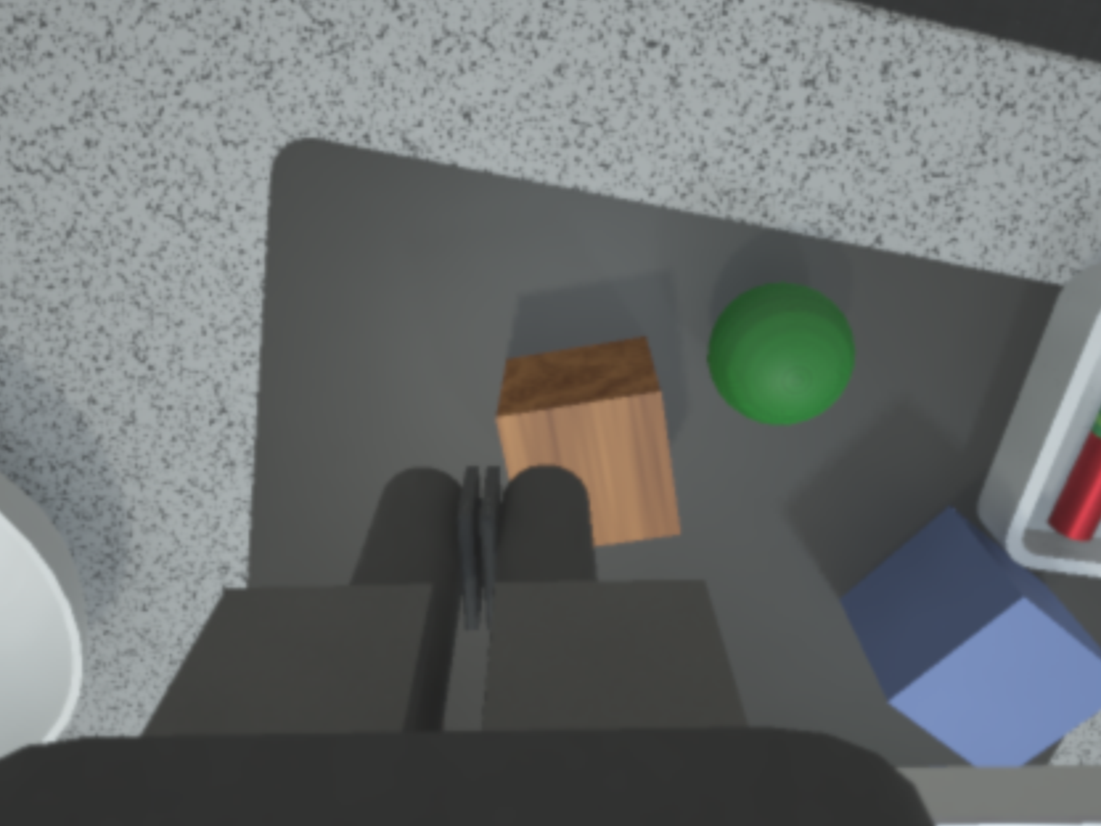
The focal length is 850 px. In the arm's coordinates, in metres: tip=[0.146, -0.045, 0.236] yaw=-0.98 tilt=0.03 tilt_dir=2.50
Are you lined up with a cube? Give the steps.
Cube: at (594, 432)
Going straight down, the gripper lands at: (528, 258)
Error right in the image ≈ 0.018 m
Error up in the image ≈ -0.039 m
Image right, in the arm's axes = (cos(yaw), sin(yaw)) = (cos(-0.98), sin(-0.98)) = (0.557, -0.830)
Image up, in the arm's axes = (-sin(yaw), cos(yaw)) = (0.830, 0.557)
Move = error right × image right + error up × image up = 0.018 × (0.557, -0.830) + (-0.039) × (0.830, 0.557) = (-0.022, -0.037) m
Goal = tip + move = (0.146, -0.045) + (-0.022, -0.037) = (0.124, -0.082) m
Distance to move = √((-0.022)² + (-0.037)²) = 0.043 m
Lined up (within 0.02 m)? 0.043 ≥ 0.02, so no
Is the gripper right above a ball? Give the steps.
Ball: at (782, 353)
Going straight down, the gripper lands at: (528, 258)
Error right in the image ≈ 0.071 m
Error up in the image ≈ -0.018 m
Image right, in the arm's axes = (cos(yaw), sin(yaw)) = (cos(-0.98), sin(-0.98)) = (0.557, -0.830)
Image up, in the arm's axes = (-sin(yaw), cos(yaw)) = (0.830, 0.557)
Move = error right × image right + error up × image up = 0.071 × (0.557, -0.830) + (-0.018) × (0.830, 0.557) = (0.025, -0.069) m
Goal = tip + move = (0.146, -0.045) + (0.025, -0.069) = (0.171, -0.114) m
Distance to move = √(0.025² + (-0.069)²) = 0.073 m
Lined up (within 0.02 m)? 0.073 ≥ 0.02, so no
